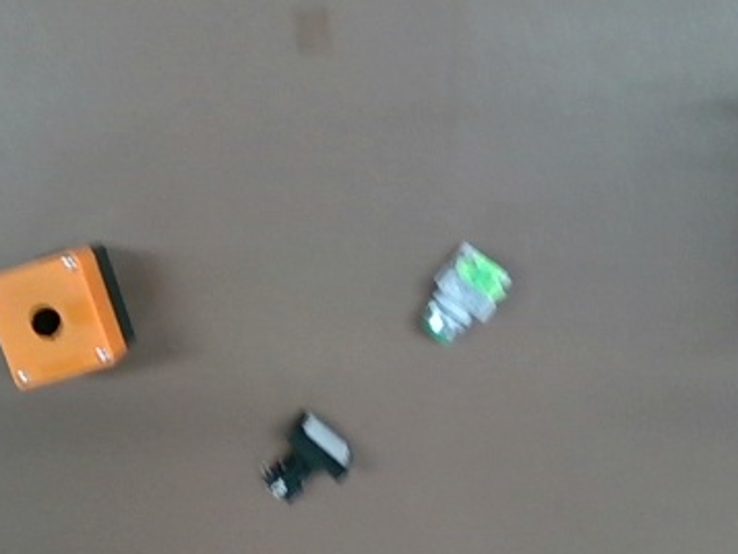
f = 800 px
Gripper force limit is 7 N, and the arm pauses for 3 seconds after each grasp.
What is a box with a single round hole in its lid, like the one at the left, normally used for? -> Housing a push button or switch.
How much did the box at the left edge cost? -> The photo can't show what the box cost, so I can't tell.
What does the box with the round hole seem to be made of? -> It seems to be made of hard plastic.
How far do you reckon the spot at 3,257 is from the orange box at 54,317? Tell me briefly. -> Measured point to point, the spot at 3,257 and the orange box at 54,317 are 8.1cm apart.
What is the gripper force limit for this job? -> 7 N
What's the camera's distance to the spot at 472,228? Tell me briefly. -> In camera coordinates, the spot at 472,228 has a depth of 57.4cm.
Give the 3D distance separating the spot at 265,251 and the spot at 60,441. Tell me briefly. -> The vector from the spot at 265,251 to the spot at 60,441 has a length of 21.5cm.
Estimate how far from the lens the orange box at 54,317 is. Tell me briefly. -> Looking through the camera, the orange box at 54,317 is about 51.7cm away.
